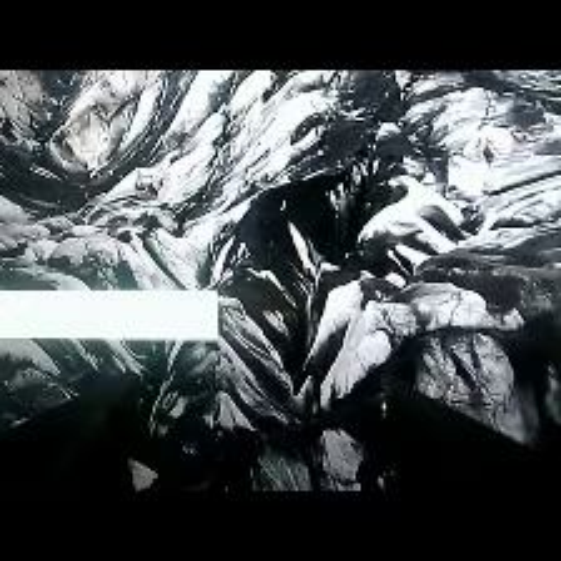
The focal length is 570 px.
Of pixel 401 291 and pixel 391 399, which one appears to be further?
pixel 401 291

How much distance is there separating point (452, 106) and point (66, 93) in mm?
222

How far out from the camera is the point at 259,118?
329mm

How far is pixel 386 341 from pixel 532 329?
80 mm

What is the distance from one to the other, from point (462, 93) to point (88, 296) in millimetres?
247

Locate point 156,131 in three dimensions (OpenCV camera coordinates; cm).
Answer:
(-5.2, -10.7, 34.2)

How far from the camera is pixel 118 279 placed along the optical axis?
1.187 ft

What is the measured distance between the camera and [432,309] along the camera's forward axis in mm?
331

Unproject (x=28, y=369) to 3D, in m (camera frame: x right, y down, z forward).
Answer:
(-0.142, 0.038, 0.379)

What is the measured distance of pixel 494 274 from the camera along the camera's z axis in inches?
12.66

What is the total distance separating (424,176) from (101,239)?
196 mm

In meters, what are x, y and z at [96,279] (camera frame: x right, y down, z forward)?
(-0.094, -0.020, 0.364)

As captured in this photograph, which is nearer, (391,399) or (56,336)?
(391,399)

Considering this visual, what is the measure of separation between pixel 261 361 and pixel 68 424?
238 mm

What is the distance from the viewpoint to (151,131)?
342 millimetres

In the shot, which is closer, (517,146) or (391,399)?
(391,399)

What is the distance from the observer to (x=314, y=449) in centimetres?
36.0

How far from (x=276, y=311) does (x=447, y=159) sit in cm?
12.8

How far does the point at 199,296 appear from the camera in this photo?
0.355m

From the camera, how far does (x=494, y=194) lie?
31.3 cm

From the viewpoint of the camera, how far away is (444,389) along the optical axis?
13.35 inches
